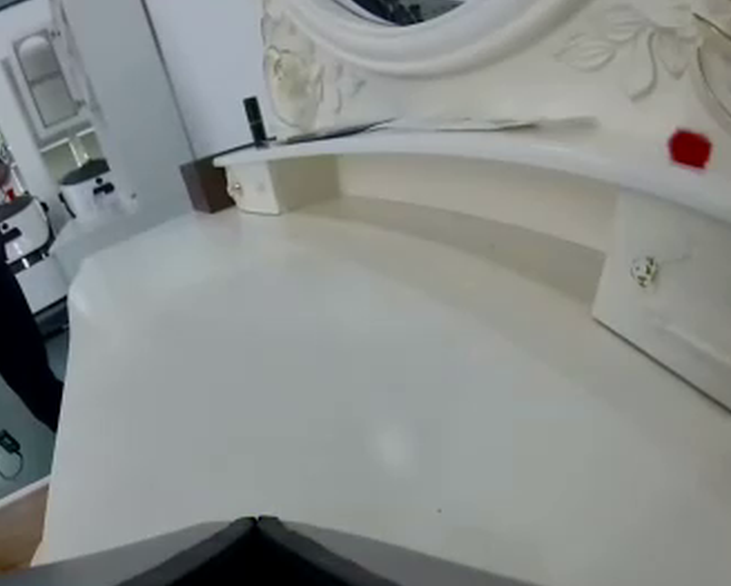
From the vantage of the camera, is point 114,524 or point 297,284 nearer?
point 114,524

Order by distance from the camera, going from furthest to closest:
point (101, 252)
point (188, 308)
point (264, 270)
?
point (101, 252), point (264, 270), point (188, 308)

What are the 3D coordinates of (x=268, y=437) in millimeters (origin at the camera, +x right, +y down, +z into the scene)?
(-41, 64, 135)

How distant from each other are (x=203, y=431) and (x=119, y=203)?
1.62 m

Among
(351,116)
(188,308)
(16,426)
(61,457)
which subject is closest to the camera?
(61,457)

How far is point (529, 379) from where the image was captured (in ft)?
0.51

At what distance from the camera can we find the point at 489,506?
4.12 inches

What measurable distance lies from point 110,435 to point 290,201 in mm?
380

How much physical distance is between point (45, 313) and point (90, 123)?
4.403ft

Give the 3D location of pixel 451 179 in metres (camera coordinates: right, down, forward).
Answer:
(0.090, -0.116, 0.358)

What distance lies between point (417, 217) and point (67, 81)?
209.8 cm

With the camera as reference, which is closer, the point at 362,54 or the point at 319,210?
the point at 362,54

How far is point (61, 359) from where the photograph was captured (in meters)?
1.50

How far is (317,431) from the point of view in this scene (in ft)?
0.45

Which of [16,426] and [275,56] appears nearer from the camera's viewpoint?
[275,56]

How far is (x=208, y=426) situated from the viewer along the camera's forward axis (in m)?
0.14

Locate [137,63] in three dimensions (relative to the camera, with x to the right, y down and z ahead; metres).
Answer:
(-0.662, -0.791, 0.853)

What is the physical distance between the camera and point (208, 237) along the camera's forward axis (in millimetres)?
430

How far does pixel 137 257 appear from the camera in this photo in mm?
429

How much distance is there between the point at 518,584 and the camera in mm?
95

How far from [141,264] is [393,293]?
360 millimetres

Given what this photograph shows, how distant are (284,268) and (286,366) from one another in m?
0.14

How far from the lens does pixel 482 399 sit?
0.15 m
